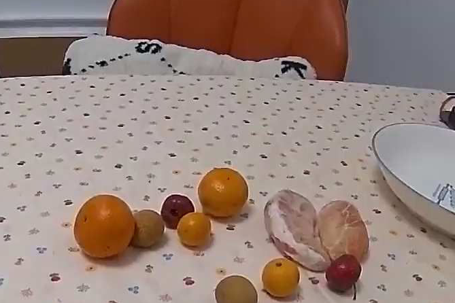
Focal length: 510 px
Q: Tell me how wide the large orange @ <105, 219> is. Tell me briefly.
A: Maybe 0.040 metres.
Q: How far apart, point to point, are the large orange @ <105, 219> and the white bowl @ <453, 179>? Answer in a sentence.
A: I'd say 0.376 metres.
Q: Is it the large orange @ <105, 219> or the white bowl that's closer to the camera? Answer in a sentence.
A: I'd say the large orange.
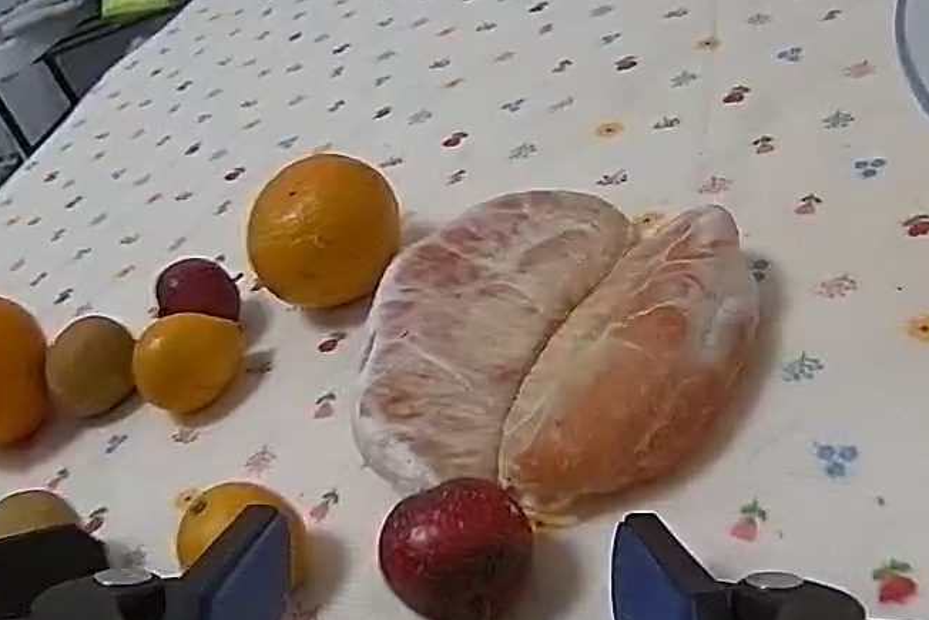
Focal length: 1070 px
Q: Tell me how wide the small tan-yellow round fruit @ <191, 355> is. Tell me briefly.
A: Maybe 0.027 metres.
Q: How far apart, point to point, are the small dark red fruit @ <460, 542> and the small tan-yellow round fruit @ <191, 355>? Answer in a sentence.
A: I'd say 0.111 metres.
Q: Is it the small dark red fruit @ <460, 542> or the small tan-yellow round fruit @ <191, 355> that's closer to the camera? Answer in a sentence.
A: I'd say the small dark red fruit.
